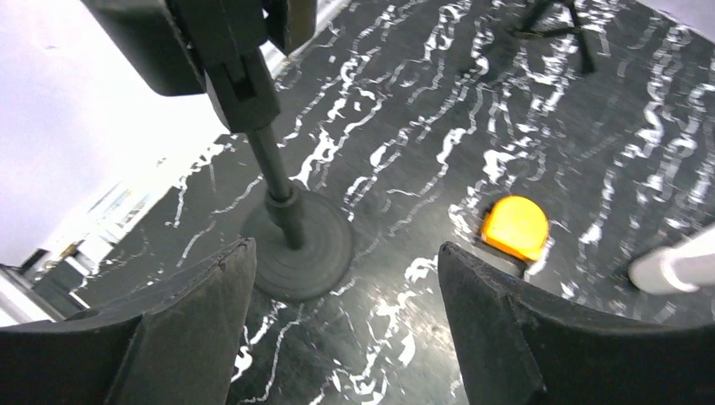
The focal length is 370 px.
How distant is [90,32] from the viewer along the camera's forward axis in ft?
0.875

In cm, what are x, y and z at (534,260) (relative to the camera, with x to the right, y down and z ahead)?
(17.9, 5.3, 35.4)

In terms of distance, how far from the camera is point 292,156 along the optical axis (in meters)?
0.384

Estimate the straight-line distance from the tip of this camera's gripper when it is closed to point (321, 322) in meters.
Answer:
0.207

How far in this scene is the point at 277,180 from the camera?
0.189 m

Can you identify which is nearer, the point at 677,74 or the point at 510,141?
the point at 510,141

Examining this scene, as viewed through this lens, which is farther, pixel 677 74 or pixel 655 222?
pixel 677 74

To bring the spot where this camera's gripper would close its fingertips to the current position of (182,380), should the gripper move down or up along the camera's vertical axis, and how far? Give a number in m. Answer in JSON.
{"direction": "down", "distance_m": 0.024}

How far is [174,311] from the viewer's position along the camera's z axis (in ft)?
0.270

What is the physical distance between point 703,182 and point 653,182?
6.2cm

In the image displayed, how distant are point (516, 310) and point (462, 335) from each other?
0.131 feet

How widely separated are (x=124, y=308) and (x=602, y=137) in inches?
19.54

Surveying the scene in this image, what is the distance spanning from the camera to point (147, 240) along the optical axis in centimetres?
34.6

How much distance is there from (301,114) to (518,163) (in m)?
0.245

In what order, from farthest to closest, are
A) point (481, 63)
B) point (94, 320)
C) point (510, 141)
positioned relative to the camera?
point (481, 63) > point (510, 141) > point (94, 320)

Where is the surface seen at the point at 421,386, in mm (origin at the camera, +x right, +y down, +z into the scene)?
(63, 161, 323)

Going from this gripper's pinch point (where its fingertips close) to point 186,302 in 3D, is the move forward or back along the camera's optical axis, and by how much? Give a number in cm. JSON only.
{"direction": "back", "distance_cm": 6.1}

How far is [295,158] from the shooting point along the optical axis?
1.259ft

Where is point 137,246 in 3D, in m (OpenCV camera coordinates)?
(-0.203, 0.039, 0.343)

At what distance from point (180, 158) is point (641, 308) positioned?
0.491 metres

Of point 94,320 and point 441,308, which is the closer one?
point 94,320

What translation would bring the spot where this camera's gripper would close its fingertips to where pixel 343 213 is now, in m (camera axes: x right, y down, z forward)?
(-0.005, -0.011, 0.216)

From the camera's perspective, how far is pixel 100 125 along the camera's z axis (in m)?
0.322

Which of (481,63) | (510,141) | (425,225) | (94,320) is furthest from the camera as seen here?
(481,63)

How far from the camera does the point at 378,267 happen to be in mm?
354

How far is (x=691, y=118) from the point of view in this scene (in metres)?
0.441

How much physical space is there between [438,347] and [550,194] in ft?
0.672
